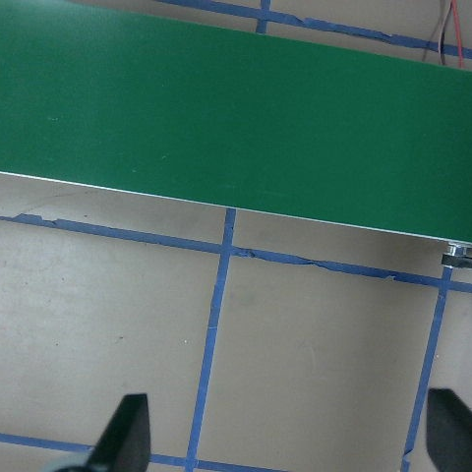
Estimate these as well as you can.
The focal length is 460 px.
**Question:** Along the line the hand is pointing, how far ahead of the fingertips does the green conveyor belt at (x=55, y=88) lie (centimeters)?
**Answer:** Estimated 24.6 centimeters.

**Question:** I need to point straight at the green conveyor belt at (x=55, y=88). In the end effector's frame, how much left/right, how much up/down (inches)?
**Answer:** The gripper should go 7.0 inches to the left and 6.2 inches up.

